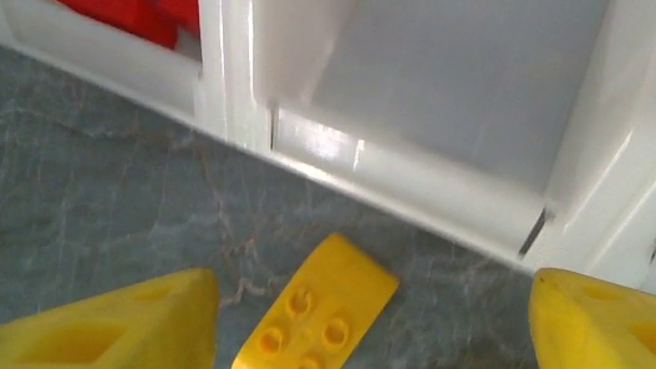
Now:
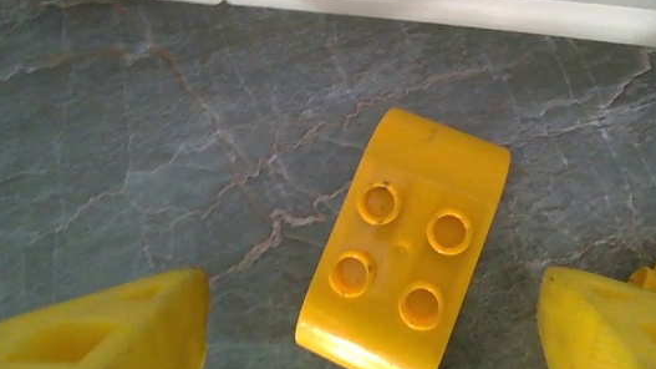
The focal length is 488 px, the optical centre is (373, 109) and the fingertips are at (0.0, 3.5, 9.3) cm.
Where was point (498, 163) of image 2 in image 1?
[384, 292]
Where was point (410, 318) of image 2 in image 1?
out of view
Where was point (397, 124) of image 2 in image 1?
[332, 246]
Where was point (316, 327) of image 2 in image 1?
[244, 367]
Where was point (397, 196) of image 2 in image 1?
[312, 300]
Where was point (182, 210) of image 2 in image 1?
[184, 260]
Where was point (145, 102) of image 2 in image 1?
[177, 179]
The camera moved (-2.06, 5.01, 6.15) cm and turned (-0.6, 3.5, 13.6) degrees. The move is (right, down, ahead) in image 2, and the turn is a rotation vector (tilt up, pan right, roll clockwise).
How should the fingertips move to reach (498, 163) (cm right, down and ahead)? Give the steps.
In image 1: (384, 292)
Lens distortion: small
Without the rotation = (384, 292) rotated by (0.6, -3.5, -13.6) degrees = (396, 282)
Parallax in y = 282 - 163 = 119 px
Pixels from centre = 282 - 109 = 173 px
Depth = (focal length * move down - pixels from centre * move ahead) / parallax = (488 * 5.01 - 173 * 6.15) / 119 = (2444.88 - 1063.95) / 119 = 1380.93 / 119 = 11.6 cm
Right of the camera = (x - centre x) * depth / focal length = (498 - 373) * 11.6 / 488 = 3.0 cm
Down from the camera = (y - centre y) * depth / focal length = (163 - 109) * 11.6 / 488 = 1.3 cm
From the fingertips = (right, down, depth) - fingertips = (3.0, 1.3, 11.6) - (0.0, 3.5, 9.3) = (3.0, -2.2, 2.3) cm
If I closed now, would that point be between the fingertips? no
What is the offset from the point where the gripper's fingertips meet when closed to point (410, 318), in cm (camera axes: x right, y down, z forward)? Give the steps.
In image 1: out of view, so can't triangulate
Depth by eye: about 10.1 cm
Right of the camera = (x - centre x) * depth / focal length = (410 - 373) * 10.1 / 488 = 0.8 cm
Down from the camera = (y - centre y) * depth / focal length = (318 - 109) * 10.1 / 488 = 4.3 cm
From the fingertips = (right, down, depth) - fingertips = (0.8, 4.3, 10.1) - (0.0, 3.5, 9.3) = (0.8, 0.8, 0.8) cm
If I closed now, would that point be between the fingertips? maybe
